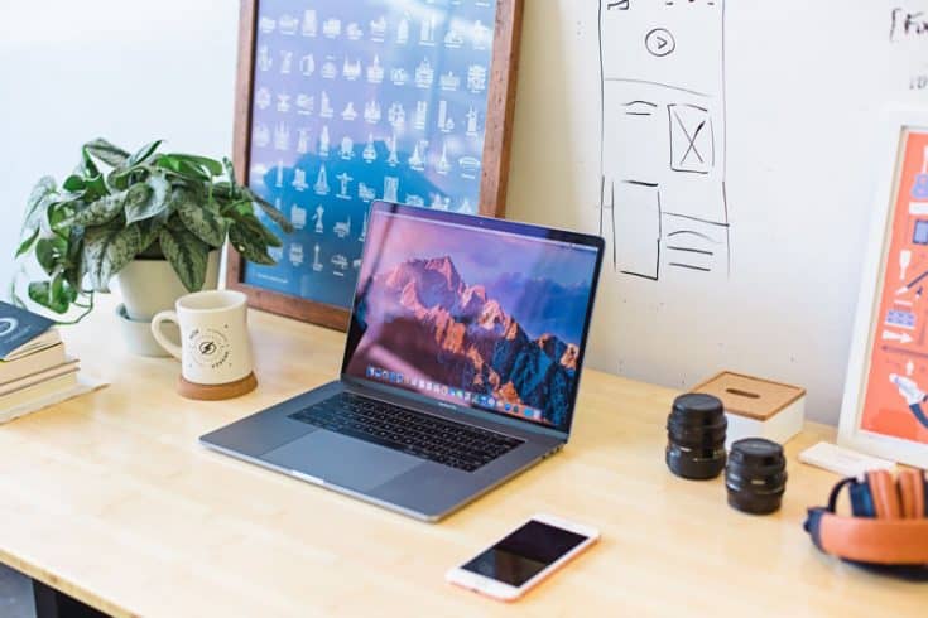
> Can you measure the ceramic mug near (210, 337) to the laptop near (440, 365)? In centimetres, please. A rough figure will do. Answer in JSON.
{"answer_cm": 28}
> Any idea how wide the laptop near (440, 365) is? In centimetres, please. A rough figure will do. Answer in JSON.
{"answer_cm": 30}
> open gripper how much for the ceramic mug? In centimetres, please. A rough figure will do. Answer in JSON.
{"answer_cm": 10}
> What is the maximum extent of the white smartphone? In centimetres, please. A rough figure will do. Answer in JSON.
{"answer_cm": 15}
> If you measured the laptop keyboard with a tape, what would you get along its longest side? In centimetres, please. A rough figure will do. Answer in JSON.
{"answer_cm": 25}
